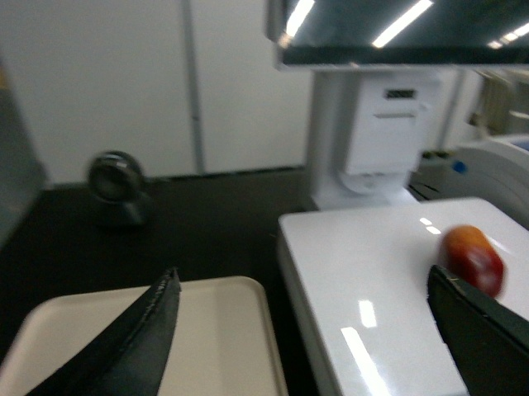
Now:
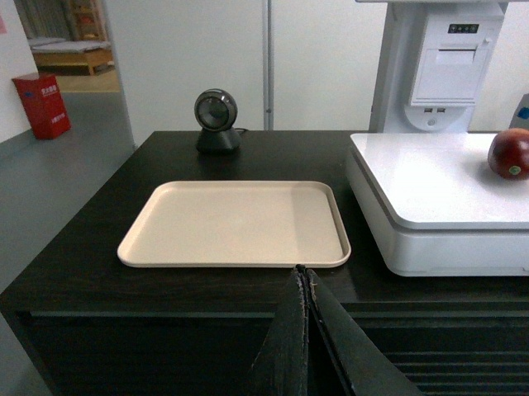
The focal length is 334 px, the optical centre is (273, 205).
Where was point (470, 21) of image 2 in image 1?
[407, 86]
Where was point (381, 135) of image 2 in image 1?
[316, 217]
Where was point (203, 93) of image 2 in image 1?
[98, 160]
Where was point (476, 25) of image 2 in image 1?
[414, 92]
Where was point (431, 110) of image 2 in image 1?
[368, 174]
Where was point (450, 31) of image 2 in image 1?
[386, 97]
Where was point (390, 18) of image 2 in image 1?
[318, 73]
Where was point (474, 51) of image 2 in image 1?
[414, 117]
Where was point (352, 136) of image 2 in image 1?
[283, 220]
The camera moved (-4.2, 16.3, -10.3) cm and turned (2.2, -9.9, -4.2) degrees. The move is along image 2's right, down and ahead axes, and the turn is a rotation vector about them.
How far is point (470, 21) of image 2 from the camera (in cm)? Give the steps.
In image 1: (407, 86)
Lens distortion: small
With the camera's turn undone = (407, 86) rotated by (-2.2, 9.9, 4.2) degrees = (486, 103)
Disparity in y = 103 − 21 = 82 px
Pixels from centre = 103 − 205 = -102 px
Depth = (focal length × move down − pixels from centre × move ahead) / disparity = (334 × 16.3 − (-102) × (-10.3)) / 82 = (5444.2 − 1050.6) / 82 = 4393.6 / 82 = 53.6 cm
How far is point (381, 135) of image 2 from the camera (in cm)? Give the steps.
In image 1: (316, 217)
Lens distortion: small
With the camera's turn undone = (316, 217) rotated by (-2.2, 9.9, 4.2) degrees = (375, 236)
Disparity in y = 236 − 135 = 101 px
Pixels from centre = 236 − 205 = 31 px
Depth = (focal length × move down − pixels from centre × move ahead) / disparity = (334 × 16.3 − 31 × (-10.3)) / 101 = (5444.2 − (-319.3)) / 101 = 5763.5 / 101 = 57.1 cm
